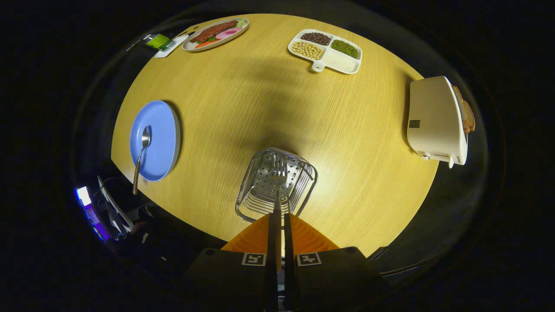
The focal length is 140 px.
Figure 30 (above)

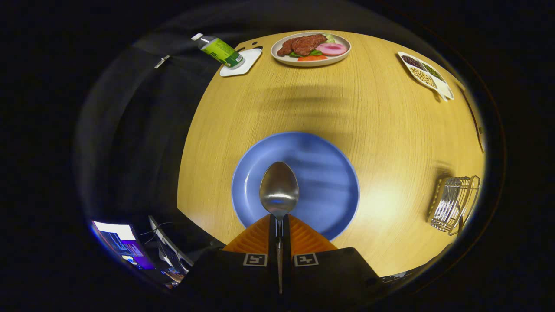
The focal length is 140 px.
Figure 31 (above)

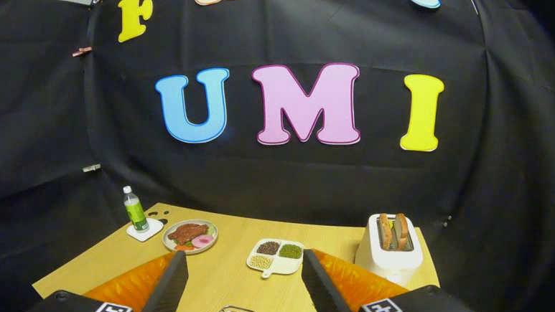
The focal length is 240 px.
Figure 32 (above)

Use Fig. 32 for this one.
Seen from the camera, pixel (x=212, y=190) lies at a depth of 0.955 m.
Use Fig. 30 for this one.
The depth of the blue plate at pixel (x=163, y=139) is 0.244 m.
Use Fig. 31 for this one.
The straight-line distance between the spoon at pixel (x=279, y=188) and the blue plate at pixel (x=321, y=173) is 0.098 m.
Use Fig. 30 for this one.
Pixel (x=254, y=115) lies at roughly 0.236 m from the camera.
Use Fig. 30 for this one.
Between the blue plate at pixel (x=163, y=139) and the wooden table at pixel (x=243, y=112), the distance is 0.212 m.
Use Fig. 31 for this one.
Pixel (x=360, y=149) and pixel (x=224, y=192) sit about 0.281 m from each other.
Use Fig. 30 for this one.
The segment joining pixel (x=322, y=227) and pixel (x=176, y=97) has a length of 0.471 m.
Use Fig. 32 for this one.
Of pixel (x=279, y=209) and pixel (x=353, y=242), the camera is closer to pixel (x=353, y=242).
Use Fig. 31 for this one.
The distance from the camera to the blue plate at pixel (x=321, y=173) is 0.209 m.
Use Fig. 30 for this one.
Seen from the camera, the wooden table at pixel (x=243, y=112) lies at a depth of 0.236 m.
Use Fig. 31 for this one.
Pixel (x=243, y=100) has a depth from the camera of 0.300 m.
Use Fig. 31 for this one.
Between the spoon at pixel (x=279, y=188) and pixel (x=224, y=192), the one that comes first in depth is the spoon at pixel (x=279, y=188).
